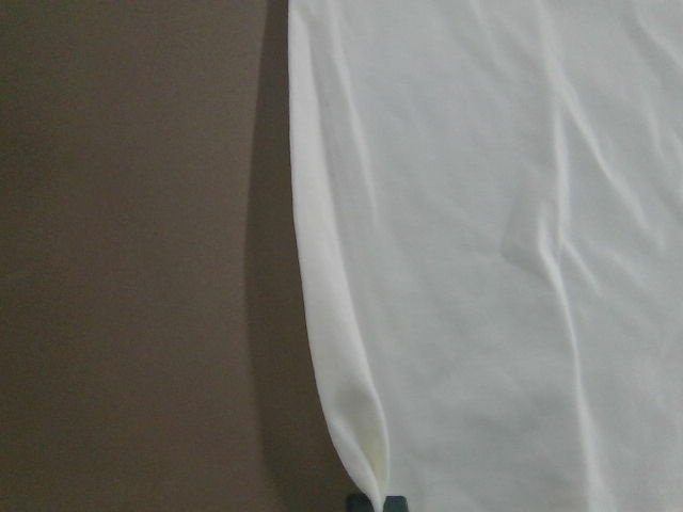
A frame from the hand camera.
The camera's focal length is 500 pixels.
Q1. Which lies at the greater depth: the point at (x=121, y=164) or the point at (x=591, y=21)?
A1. The point at (x=591, y=21)

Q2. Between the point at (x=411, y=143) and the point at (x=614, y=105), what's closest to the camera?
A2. The point at (x=411, y=143)

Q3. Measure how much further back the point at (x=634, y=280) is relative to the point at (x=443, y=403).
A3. Around 0.041 m

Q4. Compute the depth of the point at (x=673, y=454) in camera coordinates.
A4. Around 0.227 m

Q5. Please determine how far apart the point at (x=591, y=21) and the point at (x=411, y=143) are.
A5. Around 0.127 m

